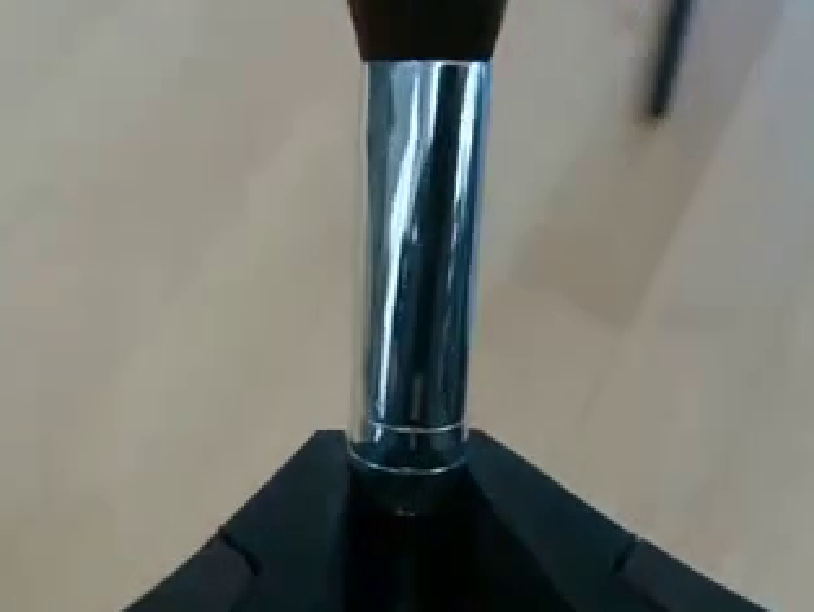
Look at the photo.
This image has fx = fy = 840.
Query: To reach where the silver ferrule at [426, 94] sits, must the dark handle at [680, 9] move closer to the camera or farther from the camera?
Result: closer
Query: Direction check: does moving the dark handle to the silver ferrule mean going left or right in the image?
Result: left
